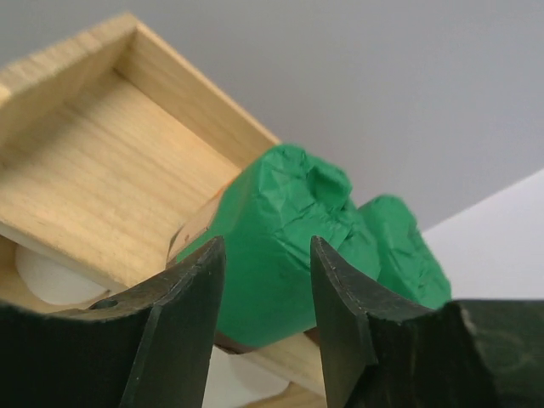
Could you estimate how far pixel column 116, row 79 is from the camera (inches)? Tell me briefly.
Roughly 12.1 inches from the viewpoint.
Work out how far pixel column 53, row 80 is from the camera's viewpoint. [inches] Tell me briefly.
Maybe 8.0 inches.
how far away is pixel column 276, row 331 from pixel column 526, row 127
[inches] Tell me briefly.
Looks like 16.3 inches.
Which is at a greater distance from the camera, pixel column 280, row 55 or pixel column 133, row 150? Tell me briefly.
Farther: pixel column 280, row 55
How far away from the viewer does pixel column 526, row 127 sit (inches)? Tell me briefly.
Roughly 16.4 inches.
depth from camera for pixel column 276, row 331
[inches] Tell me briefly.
Somewhere near 8.2 inches.
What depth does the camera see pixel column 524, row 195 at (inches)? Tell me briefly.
About 17.6 inches.
